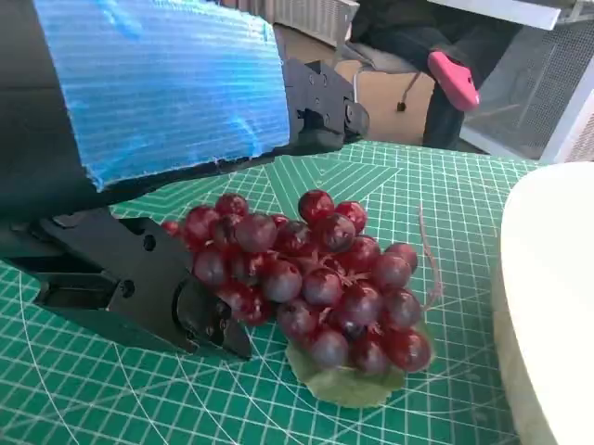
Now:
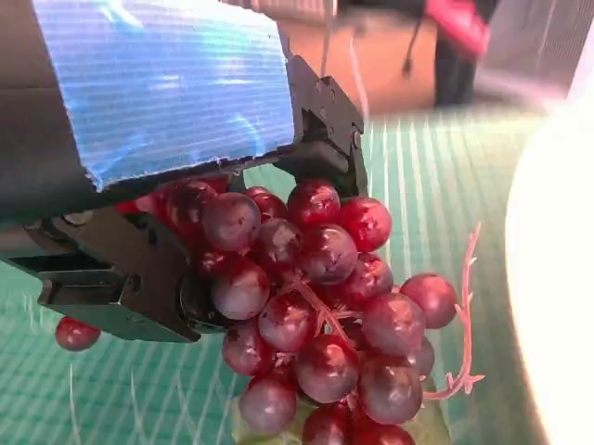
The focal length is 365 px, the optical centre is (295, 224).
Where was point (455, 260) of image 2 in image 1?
[445, 258]
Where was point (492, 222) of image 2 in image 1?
[478, 235]
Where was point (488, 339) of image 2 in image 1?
[466, 319]
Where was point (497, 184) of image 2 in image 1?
[486, 208]
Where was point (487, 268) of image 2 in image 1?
[471, 268]
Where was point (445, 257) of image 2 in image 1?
[438, 254]
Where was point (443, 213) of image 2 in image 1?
[439, 221]
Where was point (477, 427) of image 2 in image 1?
[451, 378]
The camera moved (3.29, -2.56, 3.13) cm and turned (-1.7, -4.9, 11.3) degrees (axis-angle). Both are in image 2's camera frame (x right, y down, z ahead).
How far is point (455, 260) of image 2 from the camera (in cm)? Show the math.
Match in image 1: (445, 258)
Lens distortion: small
Corrected for the turn = (445, 258) rotated by (1.7, 4.9, -11.3) degrees = (485, 214)
Shift in y = 214 - 260 = -46 px
Pixels from centre = 214 - 224 = -10 px
Depth = (focal length * move down - pixels from centre * move ahead) / shift = (365 * (-2.56) - (-10) * 3.13) / (-46) = (-934.4 - (-31.3)) / (-46) = -903.1 / (-46) = 19.6 cm
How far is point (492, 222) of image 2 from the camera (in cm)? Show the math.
Match in image 1: (478, 235)
Lens distortion: small
Corrected for the turn = (478, 235) rotated by (1.7, 4.9, -11.3) degrees = (516, 183)
Shift in y = 183 - 222 = -39 px
Pixels from centre = 183 - 224 = -41 px
Depth = (focal length * move down - pixels from centre * move ahead) / shift = (365 * (-2.56) - (-41) * 3.13) / (-39) = (-934.4 - (-128.33)) / (-39) = -806.07 / (-39) = 20.7 cm
